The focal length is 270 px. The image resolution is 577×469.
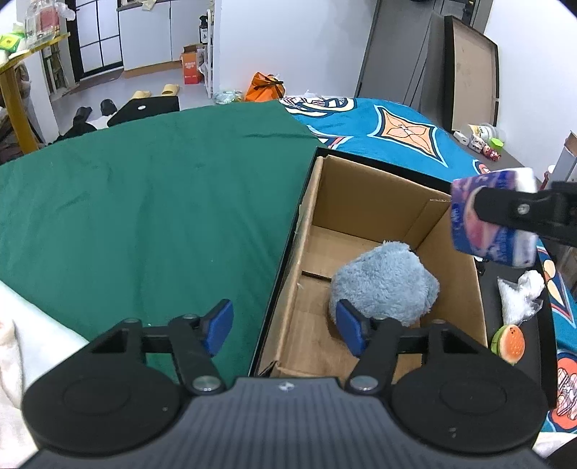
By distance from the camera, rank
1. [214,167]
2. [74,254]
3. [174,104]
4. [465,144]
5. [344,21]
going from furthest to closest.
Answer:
[344,21]
[174,104]
[465,144]
[214,167]
[74,254]

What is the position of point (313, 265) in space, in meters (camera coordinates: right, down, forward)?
(0.028, 0.025, 0.269)

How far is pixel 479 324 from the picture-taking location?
0.154 m

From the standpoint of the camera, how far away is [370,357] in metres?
0.071

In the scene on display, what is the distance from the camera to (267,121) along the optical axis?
491 millimetres

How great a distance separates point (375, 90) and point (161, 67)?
6.198 feet

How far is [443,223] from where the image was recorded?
246mm

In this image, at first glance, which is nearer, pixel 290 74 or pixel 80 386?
pixel 80 386

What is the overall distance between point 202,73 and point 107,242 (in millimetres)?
1830

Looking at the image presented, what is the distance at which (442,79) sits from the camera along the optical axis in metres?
0.616

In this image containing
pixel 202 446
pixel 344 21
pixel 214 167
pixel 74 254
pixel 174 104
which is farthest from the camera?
pixel 344 21

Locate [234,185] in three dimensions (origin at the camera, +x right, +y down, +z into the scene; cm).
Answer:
(-7.1, -7.6, 36.6)

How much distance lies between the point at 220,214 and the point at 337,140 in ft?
0.905

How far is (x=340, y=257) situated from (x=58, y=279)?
34.2 centimetres

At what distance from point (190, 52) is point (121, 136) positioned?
165.0 centimetres

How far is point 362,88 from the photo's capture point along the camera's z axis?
1.503m

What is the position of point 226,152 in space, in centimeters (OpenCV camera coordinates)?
(-9.7, -14.5, 41.8)

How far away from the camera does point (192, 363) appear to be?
0.218 feet

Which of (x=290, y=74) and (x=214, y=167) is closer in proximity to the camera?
(x=214, y=167)

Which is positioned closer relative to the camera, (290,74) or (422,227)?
(422,227)

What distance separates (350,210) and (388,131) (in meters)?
0.356

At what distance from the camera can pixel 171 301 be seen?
247 mm

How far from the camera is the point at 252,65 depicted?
1255 millimetres
